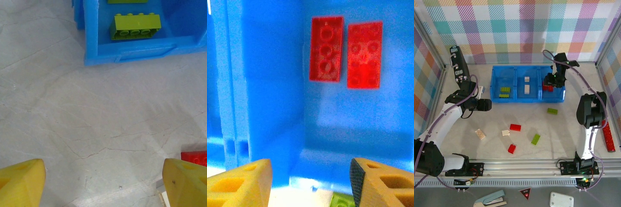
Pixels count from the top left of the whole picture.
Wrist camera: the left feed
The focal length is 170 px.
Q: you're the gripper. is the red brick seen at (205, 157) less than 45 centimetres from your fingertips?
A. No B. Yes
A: B.
